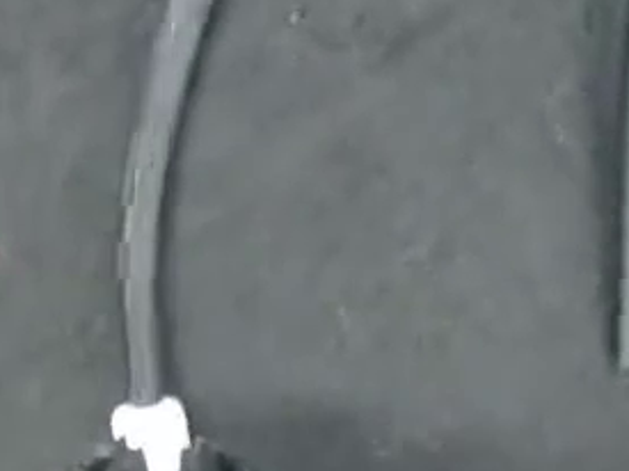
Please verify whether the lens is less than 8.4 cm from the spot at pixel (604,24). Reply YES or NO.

NO.

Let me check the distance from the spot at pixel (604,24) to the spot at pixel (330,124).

3.6 cm.

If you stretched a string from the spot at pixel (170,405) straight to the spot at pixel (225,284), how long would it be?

1.8 cm.

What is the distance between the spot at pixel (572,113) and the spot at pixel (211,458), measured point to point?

6.4 cm.

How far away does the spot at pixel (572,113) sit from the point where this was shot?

13.8 cm.

